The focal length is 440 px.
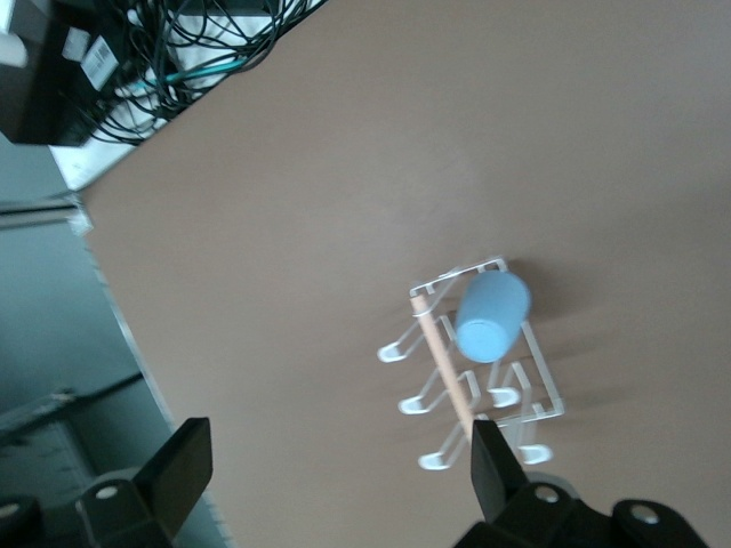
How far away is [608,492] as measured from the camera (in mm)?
601

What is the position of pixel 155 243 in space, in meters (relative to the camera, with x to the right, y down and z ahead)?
(-0.395, -0.065, 0.817)

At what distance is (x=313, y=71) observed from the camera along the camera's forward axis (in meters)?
0.626

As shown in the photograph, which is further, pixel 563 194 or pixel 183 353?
pixel 183 353

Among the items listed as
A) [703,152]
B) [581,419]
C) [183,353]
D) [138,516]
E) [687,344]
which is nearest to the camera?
[138,516]

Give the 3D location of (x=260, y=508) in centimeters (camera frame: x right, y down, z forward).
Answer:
(-21.4, 45.6, 87.2)

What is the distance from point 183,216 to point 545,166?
59.4 centimetres

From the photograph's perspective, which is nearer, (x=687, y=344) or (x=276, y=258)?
(x=687, y=344)

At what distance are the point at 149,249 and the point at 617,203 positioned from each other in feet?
2.529

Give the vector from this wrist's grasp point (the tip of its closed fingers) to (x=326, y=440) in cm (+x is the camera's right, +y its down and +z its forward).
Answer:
(-6.5, 21.8, 60.5)

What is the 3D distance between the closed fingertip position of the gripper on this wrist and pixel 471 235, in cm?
47.0

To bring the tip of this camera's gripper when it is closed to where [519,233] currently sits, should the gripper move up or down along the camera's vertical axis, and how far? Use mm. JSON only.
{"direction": "up", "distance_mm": 121}

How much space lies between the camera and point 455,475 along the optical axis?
68.7cm

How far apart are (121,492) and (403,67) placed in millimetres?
584

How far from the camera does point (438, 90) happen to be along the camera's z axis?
567 millimetres

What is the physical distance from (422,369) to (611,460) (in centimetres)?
28.0

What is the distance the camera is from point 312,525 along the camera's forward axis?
829mm

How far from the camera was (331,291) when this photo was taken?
697 millimetres

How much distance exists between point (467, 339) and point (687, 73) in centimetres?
36.7

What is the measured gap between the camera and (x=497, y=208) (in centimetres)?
57.2

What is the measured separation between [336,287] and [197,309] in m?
0.296

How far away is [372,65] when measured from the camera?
592mm

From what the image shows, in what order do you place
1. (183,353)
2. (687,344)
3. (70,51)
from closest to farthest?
(687,344) → (70,51) → (183,353)

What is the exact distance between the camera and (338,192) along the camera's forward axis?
653 millimetres

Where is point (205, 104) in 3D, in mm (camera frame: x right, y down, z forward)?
(-264, -281, 708)

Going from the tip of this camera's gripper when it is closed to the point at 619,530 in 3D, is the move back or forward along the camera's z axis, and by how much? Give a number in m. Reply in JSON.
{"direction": "back", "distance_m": 0.069}
